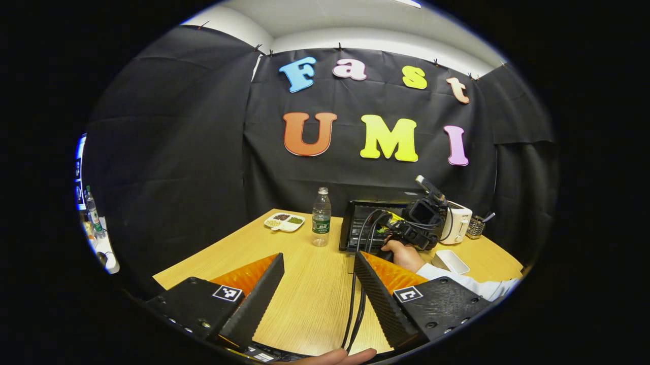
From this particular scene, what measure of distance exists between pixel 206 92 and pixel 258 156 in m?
0.529

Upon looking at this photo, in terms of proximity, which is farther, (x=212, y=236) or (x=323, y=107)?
(x=323, y=107)

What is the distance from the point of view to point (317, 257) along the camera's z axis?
42.9cm

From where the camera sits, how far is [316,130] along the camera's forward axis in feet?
2.781

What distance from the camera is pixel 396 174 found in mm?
811

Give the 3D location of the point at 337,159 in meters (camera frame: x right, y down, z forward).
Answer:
(0.080, -0.160, 0.848)

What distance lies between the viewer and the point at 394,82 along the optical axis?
76.2 cm

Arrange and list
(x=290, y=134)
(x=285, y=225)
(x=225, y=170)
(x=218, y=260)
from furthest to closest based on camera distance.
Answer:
(x=290, y=134)
(x=225, y=170)
(x=285, y=225)
(x=218, y=260)

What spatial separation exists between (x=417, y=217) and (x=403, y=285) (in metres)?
0.277

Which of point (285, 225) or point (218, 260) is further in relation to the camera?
point (285, 225)

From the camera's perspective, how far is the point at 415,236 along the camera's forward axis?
279 millimetres

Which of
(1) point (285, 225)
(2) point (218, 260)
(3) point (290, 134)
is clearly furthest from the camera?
(3) point (290, 134)

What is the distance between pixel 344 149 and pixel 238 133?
592mm

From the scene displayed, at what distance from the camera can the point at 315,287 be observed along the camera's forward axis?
29.9cm

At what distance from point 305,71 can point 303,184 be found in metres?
0.828

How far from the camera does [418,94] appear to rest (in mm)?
739

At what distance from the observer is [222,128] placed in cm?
66.4

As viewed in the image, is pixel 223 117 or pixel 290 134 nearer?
pixel 223 117

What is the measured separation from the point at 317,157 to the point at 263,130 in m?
0.361

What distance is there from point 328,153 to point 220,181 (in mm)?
597

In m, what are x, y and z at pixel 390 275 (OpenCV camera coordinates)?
(0.049, 0.074, 0.094)

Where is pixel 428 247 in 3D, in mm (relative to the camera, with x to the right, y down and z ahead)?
(337, 223, 404)

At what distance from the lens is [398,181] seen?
808 millimetres
